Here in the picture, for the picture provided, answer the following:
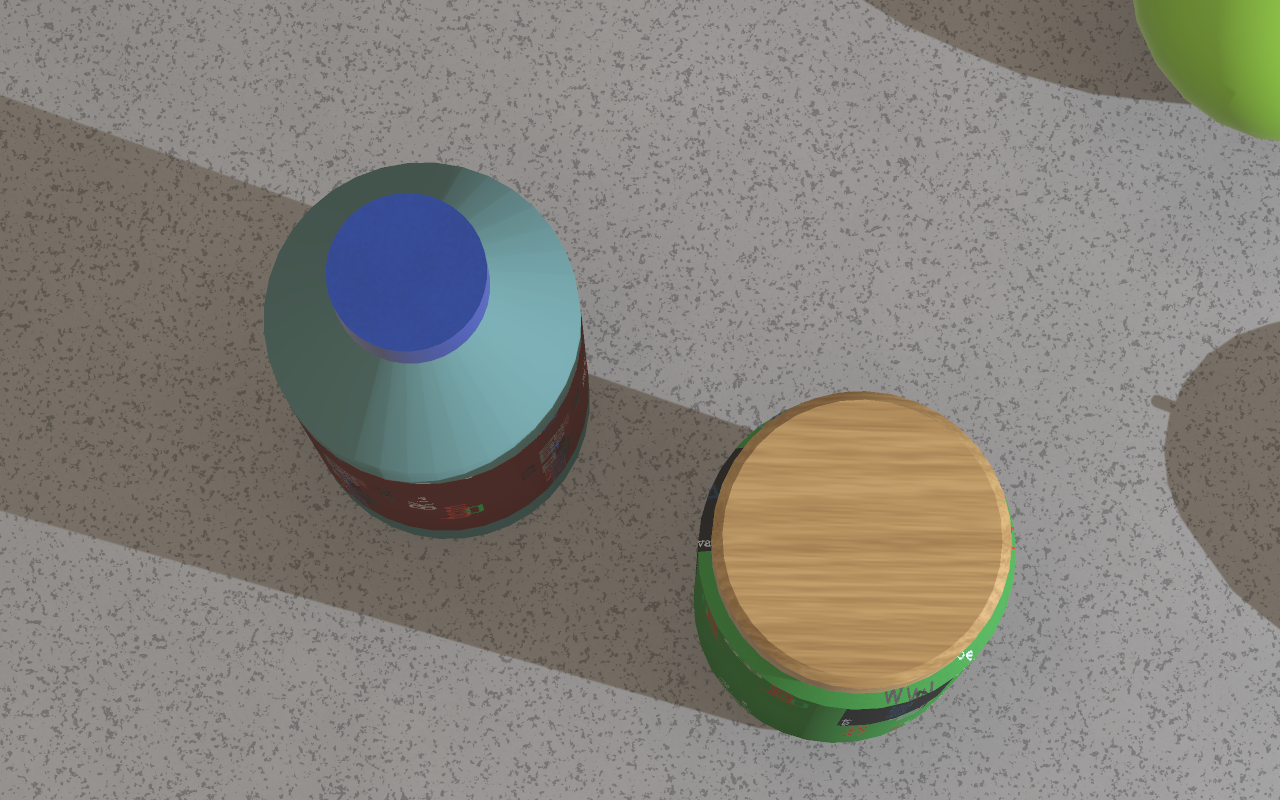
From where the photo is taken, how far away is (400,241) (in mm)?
684

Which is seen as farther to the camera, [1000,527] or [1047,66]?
[1047,66]

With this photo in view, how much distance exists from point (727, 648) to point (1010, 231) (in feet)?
0.493

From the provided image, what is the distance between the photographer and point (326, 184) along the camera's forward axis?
837mm

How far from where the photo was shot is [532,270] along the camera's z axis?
2.350 feet

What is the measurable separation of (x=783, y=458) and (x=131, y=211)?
0.200 metres

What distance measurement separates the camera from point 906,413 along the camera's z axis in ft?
2.324

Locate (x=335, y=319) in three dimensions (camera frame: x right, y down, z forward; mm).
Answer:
(-58, -15, 702)

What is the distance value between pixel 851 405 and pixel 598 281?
0.137 meters

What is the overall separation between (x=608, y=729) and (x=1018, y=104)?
6.69 inches

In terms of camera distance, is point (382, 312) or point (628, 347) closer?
point (382, 312)

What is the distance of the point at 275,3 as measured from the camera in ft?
2.769

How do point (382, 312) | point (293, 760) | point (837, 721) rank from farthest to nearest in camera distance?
point (293, 760) > point (837, 721) > point (382, 312)

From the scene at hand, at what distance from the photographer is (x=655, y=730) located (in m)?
0.817

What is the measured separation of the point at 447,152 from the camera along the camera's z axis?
83.8cm

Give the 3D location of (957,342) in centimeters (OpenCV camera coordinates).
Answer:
(7.2, -1.3, 83.0)

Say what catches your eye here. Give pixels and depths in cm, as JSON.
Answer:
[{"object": "bottle", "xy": [432, 347], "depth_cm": 68.2}]

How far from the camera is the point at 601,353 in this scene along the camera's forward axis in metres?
0.830
